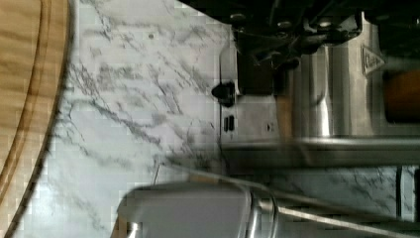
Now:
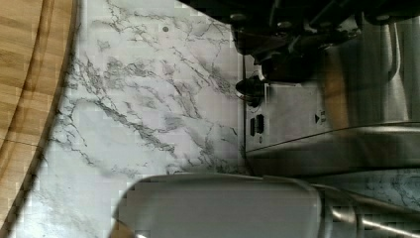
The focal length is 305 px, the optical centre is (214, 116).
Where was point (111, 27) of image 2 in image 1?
[102, 35]
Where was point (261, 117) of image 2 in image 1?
[232, 118]
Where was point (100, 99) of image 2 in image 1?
[94, 100]
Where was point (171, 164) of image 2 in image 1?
[158, 153]
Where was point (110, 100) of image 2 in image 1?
[103, 100]
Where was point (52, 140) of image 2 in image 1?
[54, 135]
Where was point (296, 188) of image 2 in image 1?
[236, 192]
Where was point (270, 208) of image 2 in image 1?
[217, 206]
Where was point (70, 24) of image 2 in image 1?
[66, 36]
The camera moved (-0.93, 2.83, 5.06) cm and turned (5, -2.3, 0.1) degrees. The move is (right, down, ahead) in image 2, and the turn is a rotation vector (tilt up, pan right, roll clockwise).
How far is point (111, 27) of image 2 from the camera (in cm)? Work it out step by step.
In image 1: (102, 35)
Lens distortion: small
Corrected for the turn = (102, 35) rotated by (-5, 2.3, -0.1) degrees = (118, 64)
Disparity in y = 64 − 27 = 37 px
Pixels from centre = 64 − 116 = -52 px
Depth = (focal length × move down − pixels from centre × move ahead) / disparity = (305 × 2.83 − (-52) × 5.06) / 37 = (863.15 − (-263.12)) / 37 = 1126.27 / 37 = 30.4 cm
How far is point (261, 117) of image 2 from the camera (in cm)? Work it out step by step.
In image 1: (232, 118)
Lens distortion: small
Corrected for the turn = (232, 118) rotated by (-5, 2.3, -0.1) degrees = (244, 145)
Disparity in y = 145 − 117 = 28 px
Pixels from centre = 145 − 116 = 29 px
Depth = (focal length × move down − pixels from centre × move ahead) / disparity = (305 × 2.83 − 29 × 5.06) / 28 = (863.15 − 146.74) / 28 = 716.41 / 28 = 25.6 cm
